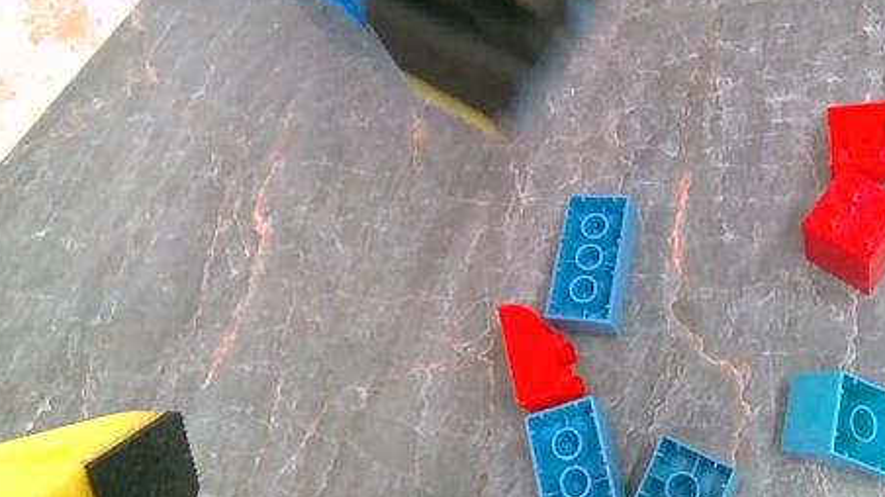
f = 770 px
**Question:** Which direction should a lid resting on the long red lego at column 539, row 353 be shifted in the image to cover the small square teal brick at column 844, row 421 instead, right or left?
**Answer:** right

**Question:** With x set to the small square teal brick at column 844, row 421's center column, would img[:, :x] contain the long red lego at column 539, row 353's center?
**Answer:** yes

